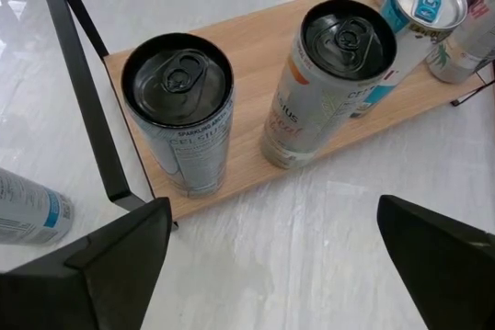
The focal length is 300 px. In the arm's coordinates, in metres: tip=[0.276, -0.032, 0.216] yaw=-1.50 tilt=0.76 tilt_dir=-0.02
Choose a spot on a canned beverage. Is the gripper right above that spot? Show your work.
Canned beverage: pixel (177, 82)
Where the gripper would land: (239, 265)
Gap right in the image ≈ -0.044 m
Gap up in the image ≈ 0.069 m
Image right, in the arm's axes = (cos(yaw), sin(yaw)) = (cos(-1.50), sin(-1.50)) = (0.071, -0.997)
Image up, in the arm's axes = (-sin(yaw), cos(yaw)) = (0.997, 0.071)
Move = gap right × image right + gap up × image up = -0.044 × (0.071, -0.997) + 0.069 × (0.997, 0.071) = (0.066, 0.049) m
Target = tip + move = (0.276, -0.032) + (0.066, 0.049) = (0.342, 0.017) m
Distance to move = √(0.066² + 0.049²) = 0.082 m
Lined up (within 0.02 m)? 0.082 ≥ 0.02, so no
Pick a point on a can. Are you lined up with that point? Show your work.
Can: pixel (9, 210)
Where the gripper would land: (239, 265)
Gap right in the image ≈ -0.174 m
Gap up in the image ≈ 0.027 m
Image right, in the arm's axes = (cos(yaw), sin(yaw)) = (cos(-1.50), sin(-1.50)) = (0.071, -0.997)
Image up, in the arm's axes = (-sin(yaw), cos(yaw)) = (0.997, 0.071)
Move = gap right × image right + gap up × image up = -0.174 × (0.071, -0.997) + 0.027 × (0.997, 0.071) = (0.015, 0.175) m
Target = tip + move = (0.276, -0.032) + (0.015, 0.175) = (0.291, 0.143) m
Distance to move = √(0.015² + 0.175²) = 0.176 m
Lined up (within 0.02 m)? 0.176 ≥ 0.02, so no
